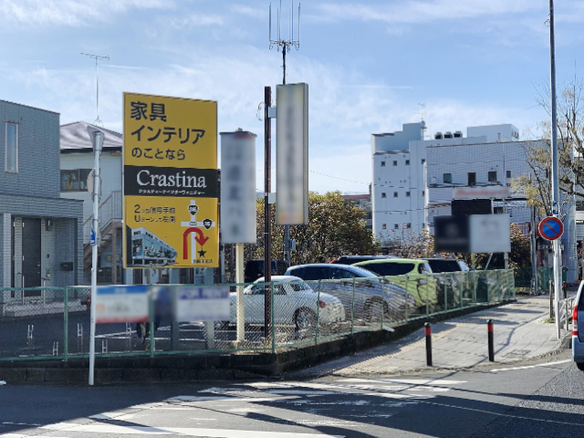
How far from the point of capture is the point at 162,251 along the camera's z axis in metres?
15.3

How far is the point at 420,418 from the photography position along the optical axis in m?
9.42

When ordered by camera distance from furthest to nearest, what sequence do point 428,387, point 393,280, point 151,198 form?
1. point 393,280
2. point 151,198
3. point 428,387

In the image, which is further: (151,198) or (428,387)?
(151,198)

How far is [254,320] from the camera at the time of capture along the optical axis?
1478 centimetres

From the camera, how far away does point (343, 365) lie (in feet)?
50.4

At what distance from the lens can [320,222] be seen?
4300cm

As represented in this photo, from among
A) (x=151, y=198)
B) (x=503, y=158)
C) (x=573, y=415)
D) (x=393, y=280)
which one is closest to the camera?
(x=573, y=415)

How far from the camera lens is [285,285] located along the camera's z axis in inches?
604

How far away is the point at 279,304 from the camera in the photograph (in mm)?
14844

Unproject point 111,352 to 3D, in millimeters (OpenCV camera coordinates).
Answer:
(-3366, 2497, 14039)

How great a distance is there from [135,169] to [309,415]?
731cm

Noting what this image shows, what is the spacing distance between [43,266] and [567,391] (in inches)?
817

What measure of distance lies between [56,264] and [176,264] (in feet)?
45.1

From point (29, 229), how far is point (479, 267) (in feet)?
79.1

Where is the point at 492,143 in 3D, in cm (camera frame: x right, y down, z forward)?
(1688, -634, 6334)

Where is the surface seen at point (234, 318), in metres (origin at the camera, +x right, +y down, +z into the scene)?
(-1.18, 2.01, 15.27)

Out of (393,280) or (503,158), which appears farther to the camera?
(503,158)

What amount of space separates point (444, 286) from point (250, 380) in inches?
462

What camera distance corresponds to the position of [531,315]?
2491 centimetres

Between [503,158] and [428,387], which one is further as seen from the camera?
[503,158]

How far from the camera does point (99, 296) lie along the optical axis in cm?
1380

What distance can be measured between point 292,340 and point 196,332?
75.7 inches
